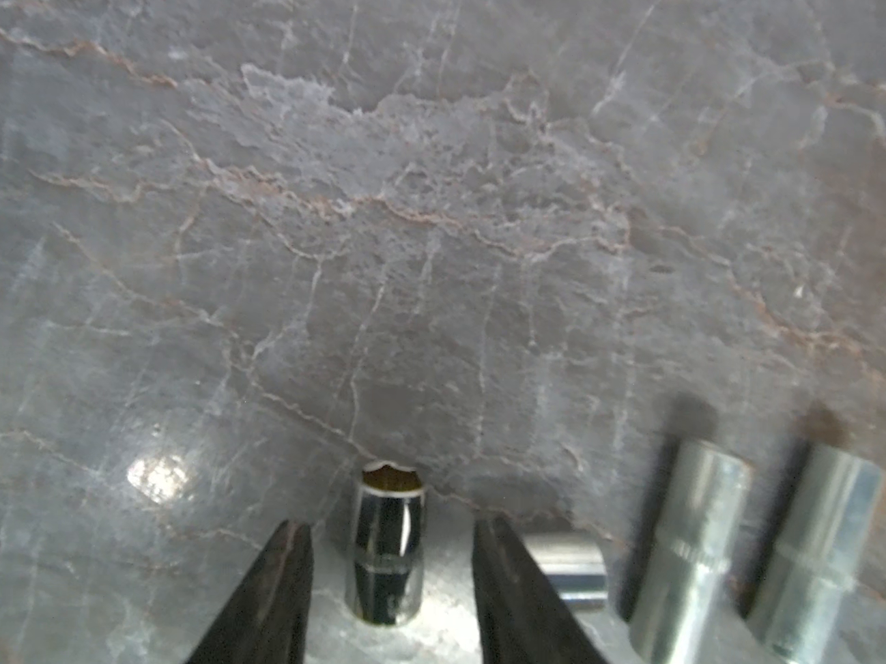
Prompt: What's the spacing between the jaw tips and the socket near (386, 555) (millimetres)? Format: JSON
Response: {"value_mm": 3}

